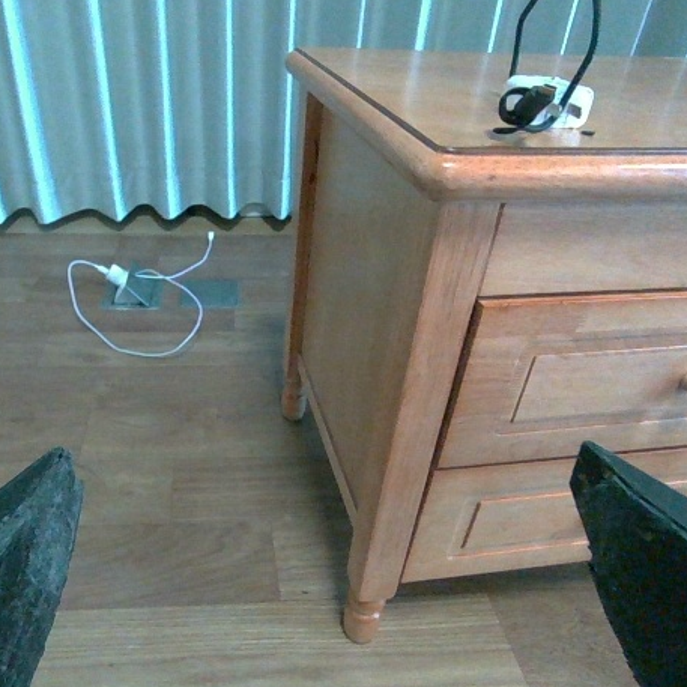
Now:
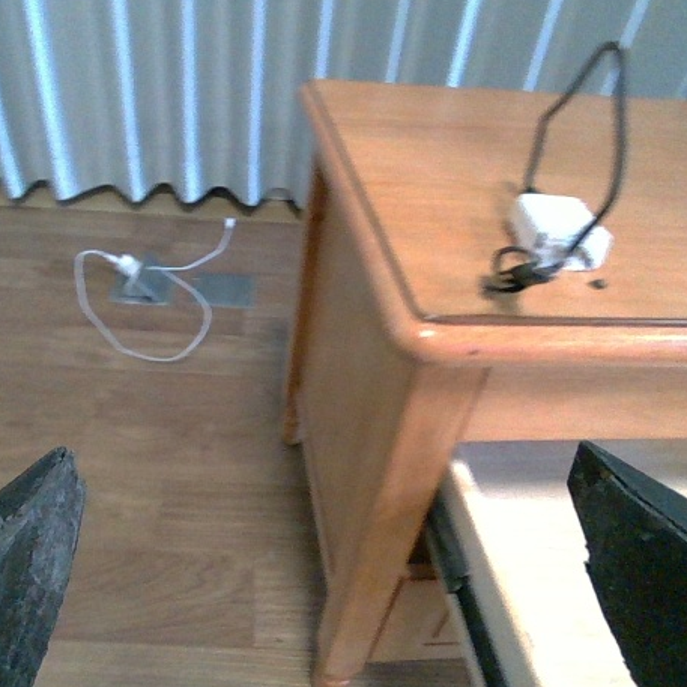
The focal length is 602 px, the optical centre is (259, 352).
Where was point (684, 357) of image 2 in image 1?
[673, 181]
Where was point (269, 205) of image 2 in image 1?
[247, 219]
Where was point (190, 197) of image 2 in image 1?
[170, 214]
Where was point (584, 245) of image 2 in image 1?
[571, 101]
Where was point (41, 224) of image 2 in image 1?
[26, 248]
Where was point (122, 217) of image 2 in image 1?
[105, 237]
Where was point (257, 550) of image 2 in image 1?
[273, 515]
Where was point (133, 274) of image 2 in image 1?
[122, 283]
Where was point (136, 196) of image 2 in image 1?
[118, 216]
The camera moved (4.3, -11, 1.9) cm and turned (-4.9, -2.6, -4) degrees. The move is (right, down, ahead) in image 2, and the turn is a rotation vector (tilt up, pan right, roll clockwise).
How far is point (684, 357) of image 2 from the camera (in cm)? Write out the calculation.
Same point in image 1: (673, 181)
Lens distortion: small
Corrected for the turn = (673, 181) rotated by (4.9, 2.6, 4) degrees = (740, 149)
Parallax in y = 149 - 357 = -208 px
Pixels from centre = 149 - 352 = -203 px
Depth = (focal length × move down - pixels from centre × move ahead) / parallax = (602 × (-11) - (-203) × 1.9) / (-208) = (-6622 - (-385.7)) / (-208) = -6236.3 / (-208) = 30.0 cm
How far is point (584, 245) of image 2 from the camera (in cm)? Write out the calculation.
Same point in image 1: (571, 101)
Lens distortion: small
Corrected for the turn = (571, 101) rotated by (4.9, 2.6, 4) degrees = (640, 56)
Parallax in y = 56 - 245 = -189 px
Pixels from centre = 56 - 352 = -296 px
Depth = (focal length × move down - pixels from centre × move ahead) / parallax = (602 × (-11) - (-296) × 1.9) / (-189) = (-6622 - (-562.4)) / (-189) = -6059.6 / (-189) = 32.1 cm
